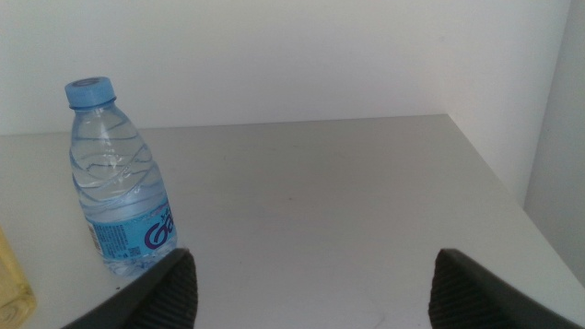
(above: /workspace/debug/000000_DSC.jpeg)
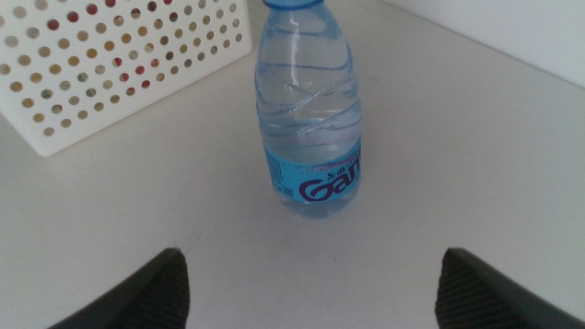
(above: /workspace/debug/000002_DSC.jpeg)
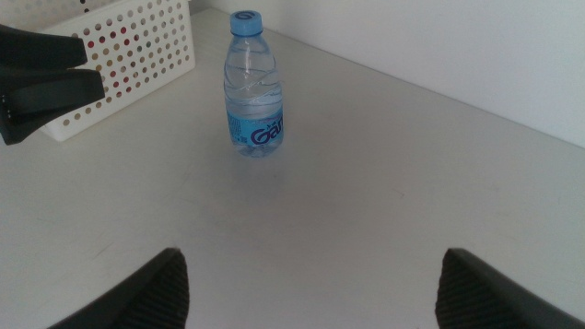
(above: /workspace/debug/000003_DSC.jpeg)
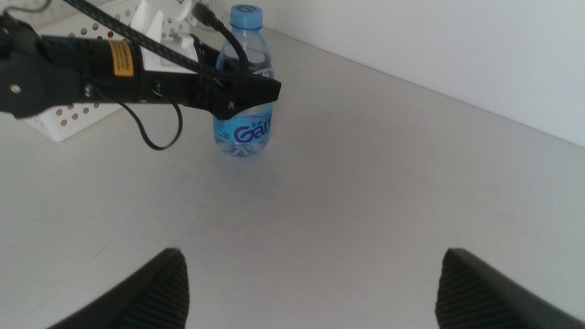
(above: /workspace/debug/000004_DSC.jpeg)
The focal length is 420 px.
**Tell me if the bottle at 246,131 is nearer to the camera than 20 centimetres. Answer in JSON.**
{"answer": false}

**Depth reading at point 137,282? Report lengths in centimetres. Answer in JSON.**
{"answer_cm": 9.3}

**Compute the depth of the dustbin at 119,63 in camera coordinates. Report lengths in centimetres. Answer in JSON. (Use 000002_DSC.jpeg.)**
{"answer_cm": 36.7}

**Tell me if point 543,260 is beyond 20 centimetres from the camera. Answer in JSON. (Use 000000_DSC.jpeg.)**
{"answer": true}

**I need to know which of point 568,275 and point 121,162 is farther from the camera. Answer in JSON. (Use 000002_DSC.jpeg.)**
{"answer": "point 121,162"}

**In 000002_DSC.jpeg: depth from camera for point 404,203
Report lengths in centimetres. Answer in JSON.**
{"answer_cm": 31.0}

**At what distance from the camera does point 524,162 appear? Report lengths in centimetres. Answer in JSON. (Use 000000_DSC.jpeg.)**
{"answer_cm": 69.2}

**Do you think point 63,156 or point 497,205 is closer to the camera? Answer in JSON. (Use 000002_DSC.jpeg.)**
{"answer": "point 497,205"}

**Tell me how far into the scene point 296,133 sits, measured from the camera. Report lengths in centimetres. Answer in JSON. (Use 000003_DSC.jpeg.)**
{"answer_cm": 54.6}

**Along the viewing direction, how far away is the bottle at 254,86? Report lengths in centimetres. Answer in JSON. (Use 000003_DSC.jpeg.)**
{"answer_cm": 44.1}

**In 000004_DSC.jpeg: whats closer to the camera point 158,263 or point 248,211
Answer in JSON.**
{"answer": "point 158,263"}

